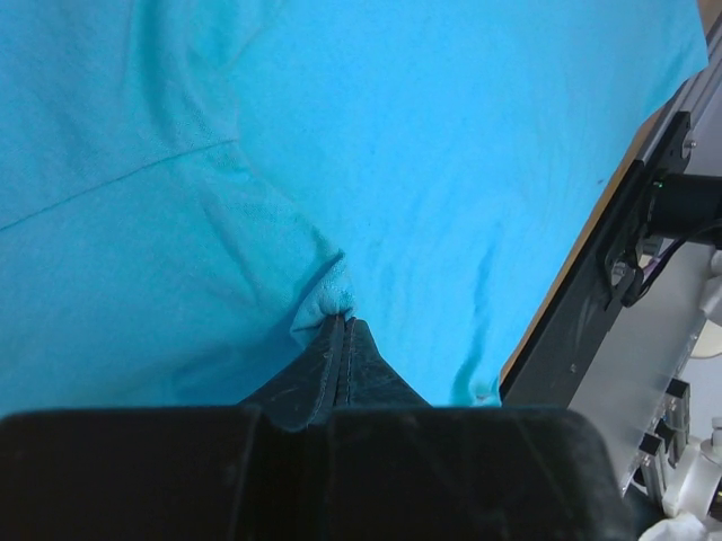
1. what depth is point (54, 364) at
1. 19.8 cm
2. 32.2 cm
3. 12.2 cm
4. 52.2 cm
3. 12.2 cm
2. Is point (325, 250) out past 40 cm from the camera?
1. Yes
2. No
2. No
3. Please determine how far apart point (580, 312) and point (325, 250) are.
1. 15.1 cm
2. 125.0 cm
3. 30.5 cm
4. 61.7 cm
3. 30.5 cm
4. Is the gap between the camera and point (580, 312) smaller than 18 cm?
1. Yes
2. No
2. No
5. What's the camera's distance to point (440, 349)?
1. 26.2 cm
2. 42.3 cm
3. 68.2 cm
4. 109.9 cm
1. 26.2 cm
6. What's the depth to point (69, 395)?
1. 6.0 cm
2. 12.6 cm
2. 12.6 cm
